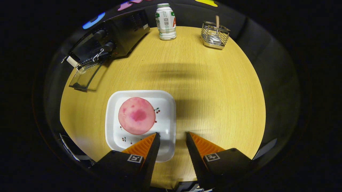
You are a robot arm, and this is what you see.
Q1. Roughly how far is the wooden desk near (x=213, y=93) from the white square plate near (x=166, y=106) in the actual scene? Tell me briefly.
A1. Approximately 10.5 centimeters.

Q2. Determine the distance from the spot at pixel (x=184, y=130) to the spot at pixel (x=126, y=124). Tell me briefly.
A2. Roughly 11.8 centimeters.

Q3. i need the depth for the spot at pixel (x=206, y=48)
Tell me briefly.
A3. It's about 22.1 centimeters away.

